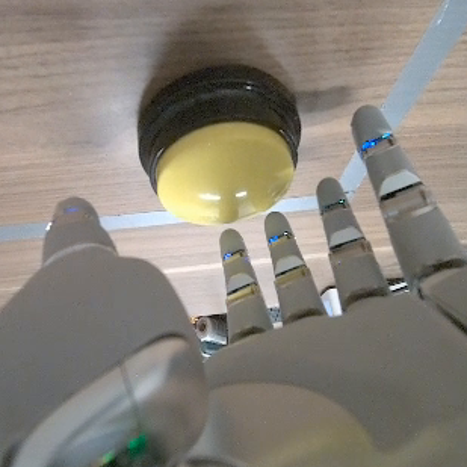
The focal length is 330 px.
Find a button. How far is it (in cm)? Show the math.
Location: (222, 153)
Endpoints: (138, 144), (298, 144)
Span in the image = 298 - 138 = 160 px
True span: about 7.8 cm
Distance = focal length * true span / span in the image = 330 * 7.8 / 160 = 16.1 cm
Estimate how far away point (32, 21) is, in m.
0.124
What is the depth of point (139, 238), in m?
0.272
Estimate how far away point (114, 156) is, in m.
0.189
